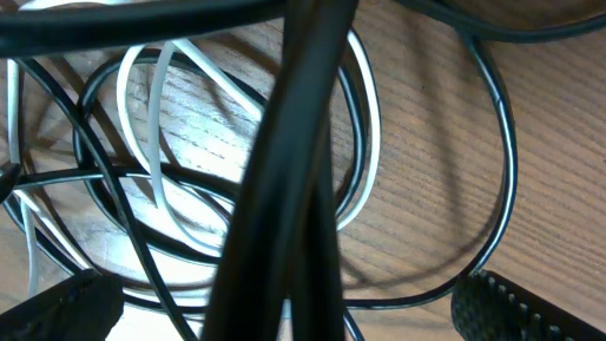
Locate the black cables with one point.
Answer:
(499, 157)

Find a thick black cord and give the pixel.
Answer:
[287, 182]

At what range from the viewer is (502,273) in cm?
18.2

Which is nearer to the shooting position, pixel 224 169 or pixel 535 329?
pixel 535 329

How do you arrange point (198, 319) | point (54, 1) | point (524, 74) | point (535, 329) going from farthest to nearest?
point (198, 319), point (524, 74), point (54, 1), point (535, 329)

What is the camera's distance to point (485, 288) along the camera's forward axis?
0.09 m

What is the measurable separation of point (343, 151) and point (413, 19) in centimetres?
5.2

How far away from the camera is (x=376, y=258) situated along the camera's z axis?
0.17m

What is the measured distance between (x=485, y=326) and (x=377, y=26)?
9.1 cm

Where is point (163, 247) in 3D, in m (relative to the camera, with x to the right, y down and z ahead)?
(-0.060, 0.033, 0.163)

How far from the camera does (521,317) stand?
79 mm

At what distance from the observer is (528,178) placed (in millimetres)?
156

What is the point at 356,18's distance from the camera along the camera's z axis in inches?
4.83

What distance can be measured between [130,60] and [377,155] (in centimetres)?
9.2

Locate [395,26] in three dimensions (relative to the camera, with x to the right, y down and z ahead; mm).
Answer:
(30, -47, 125)

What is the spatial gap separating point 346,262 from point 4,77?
15.0cm

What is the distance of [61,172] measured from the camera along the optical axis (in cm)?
14.1

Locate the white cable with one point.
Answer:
[374, 123]

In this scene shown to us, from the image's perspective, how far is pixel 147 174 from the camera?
0.474 ft

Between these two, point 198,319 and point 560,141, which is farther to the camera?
point 198,319
